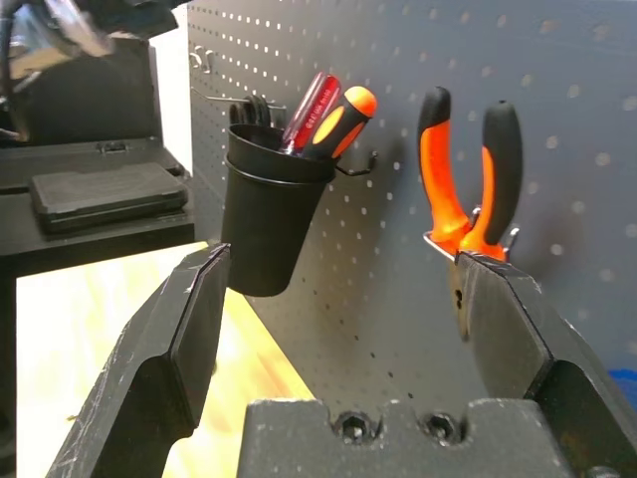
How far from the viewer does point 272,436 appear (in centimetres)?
5.7

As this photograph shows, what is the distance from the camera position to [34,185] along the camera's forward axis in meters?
0.947

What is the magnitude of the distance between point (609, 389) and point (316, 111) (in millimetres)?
253

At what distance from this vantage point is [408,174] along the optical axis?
0.921ft

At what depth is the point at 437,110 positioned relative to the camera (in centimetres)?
18.8

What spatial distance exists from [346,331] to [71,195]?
822 mm

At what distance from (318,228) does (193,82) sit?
39.7cm

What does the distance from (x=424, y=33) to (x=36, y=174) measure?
4.069 feet

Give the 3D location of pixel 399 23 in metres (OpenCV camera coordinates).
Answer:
(0.057, -0.142, 0.261)

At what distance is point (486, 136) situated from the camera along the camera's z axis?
16.7 centimetres

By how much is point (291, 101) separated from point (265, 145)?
3.89 inches

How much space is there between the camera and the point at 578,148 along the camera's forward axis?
0.613 feet

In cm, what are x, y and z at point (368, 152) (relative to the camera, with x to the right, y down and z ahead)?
(4.3, -6.6, 31.0)

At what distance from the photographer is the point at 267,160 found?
256mm

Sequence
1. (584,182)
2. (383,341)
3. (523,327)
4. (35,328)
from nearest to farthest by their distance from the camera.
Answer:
1. (523,327)
2. (584,182)
3. (383,341)
4. (35,328)

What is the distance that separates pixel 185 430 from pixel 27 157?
4.810 feet

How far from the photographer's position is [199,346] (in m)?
0.093

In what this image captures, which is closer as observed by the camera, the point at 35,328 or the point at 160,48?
the point at 35,328

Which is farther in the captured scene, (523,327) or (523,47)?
(523,47)

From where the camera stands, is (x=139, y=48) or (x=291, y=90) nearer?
(x=291, y=90)

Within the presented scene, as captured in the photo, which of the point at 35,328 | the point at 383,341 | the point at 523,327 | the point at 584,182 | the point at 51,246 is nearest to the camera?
the point at 523,327

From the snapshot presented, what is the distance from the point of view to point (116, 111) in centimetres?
138.5

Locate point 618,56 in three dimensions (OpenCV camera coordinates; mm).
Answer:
(131, -78, 169)
